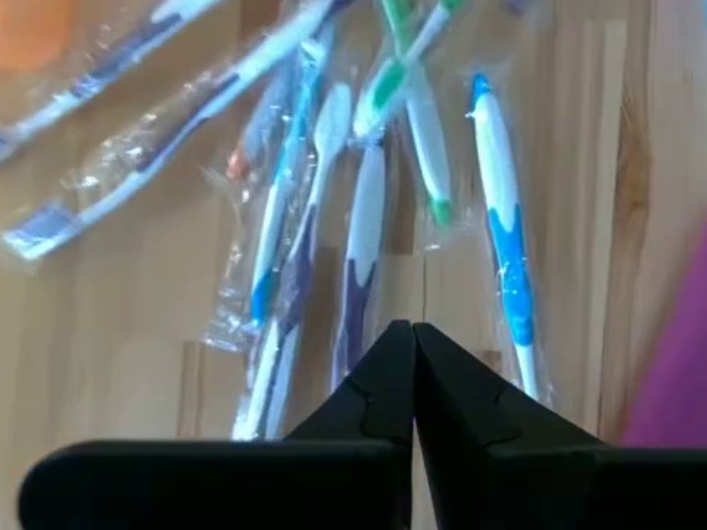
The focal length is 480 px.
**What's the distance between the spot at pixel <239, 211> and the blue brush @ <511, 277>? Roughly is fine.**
~12 centimetres

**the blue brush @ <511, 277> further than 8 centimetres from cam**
Yes

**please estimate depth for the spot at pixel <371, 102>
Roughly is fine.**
~21 centimetres

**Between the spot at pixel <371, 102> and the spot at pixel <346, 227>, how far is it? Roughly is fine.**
~6 centimetres

